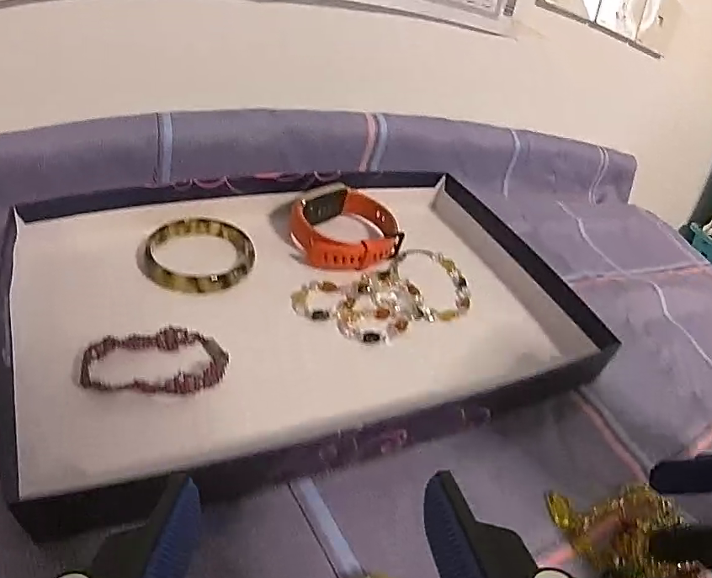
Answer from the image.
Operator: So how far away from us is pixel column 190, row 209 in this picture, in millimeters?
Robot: The camera is 296 mm from pixel column 190, row 209.
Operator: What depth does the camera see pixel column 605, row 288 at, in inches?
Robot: The camera is 14.4 in from pixel column 605, row 288.
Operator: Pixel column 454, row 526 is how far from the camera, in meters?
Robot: Looks like 0.095 m.
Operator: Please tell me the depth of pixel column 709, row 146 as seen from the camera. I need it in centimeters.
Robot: Around 73.3 cm.
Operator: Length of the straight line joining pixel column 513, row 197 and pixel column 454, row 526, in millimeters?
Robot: 391 mm
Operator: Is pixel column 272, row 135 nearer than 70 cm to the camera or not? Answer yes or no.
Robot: yes
